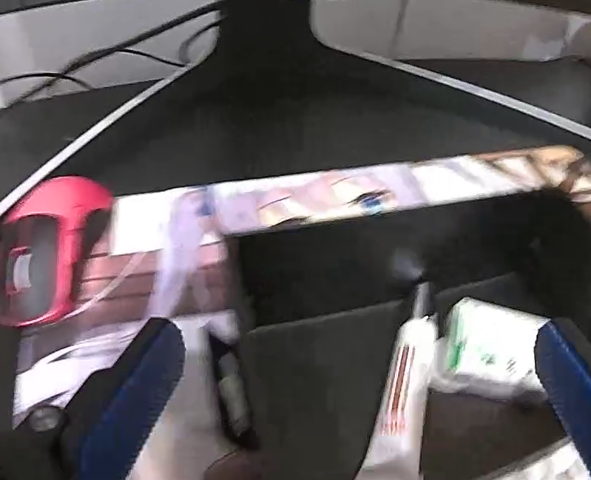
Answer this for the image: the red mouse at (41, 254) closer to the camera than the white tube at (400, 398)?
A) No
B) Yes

A

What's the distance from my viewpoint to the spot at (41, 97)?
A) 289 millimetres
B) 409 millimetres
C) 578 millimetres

B

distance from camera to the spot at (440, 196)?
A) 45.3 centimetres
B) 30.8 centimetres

B

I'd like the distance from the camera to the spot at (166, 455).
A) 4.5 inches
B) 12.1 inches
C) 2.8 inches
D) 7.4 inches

D

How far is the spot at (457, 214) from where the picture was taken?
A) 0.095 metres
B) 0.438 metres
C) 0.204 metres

C

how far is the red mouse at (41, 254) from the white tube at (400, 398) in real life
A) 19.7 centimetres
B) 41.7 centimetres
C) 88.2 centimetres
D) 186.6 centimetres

A

